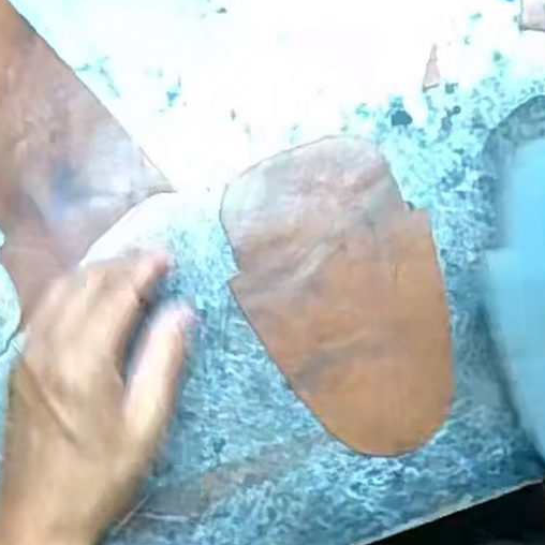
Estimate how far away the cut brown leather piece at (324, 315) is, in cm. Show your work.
Opposite edges: (295, 147), (398, 454)
Real span: about 17.3 cm
Apparent span = sqrt((398 - 295)^2 + (454 - 147)^2) = 324 px
Focal length: about 780 px
Depth = focal length * real span / apparent span = 780 * 17.3 / 324 = 41.6 cm
